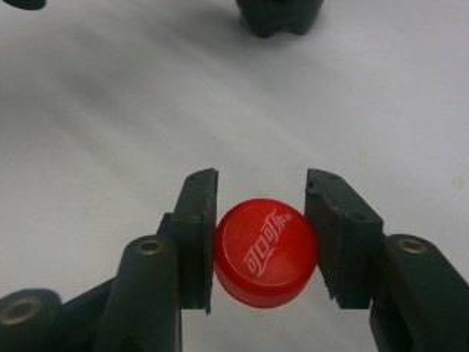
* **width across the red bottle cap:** 3 centimetres
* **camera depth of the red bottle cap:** 8 centimetres
